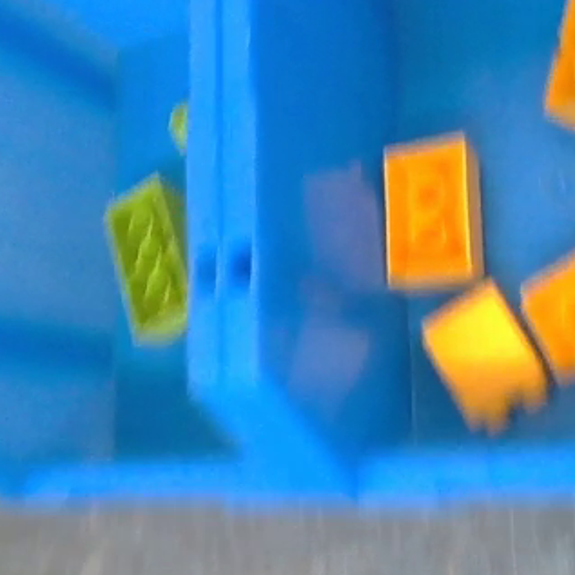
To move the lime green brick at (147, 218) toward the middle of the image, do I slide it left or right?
Right.
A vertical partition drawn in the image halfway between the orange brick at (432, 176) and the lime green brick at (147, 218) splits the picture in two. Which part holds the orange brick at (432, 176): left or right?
Right.
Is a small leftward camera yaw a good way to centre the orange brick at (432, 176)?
No.
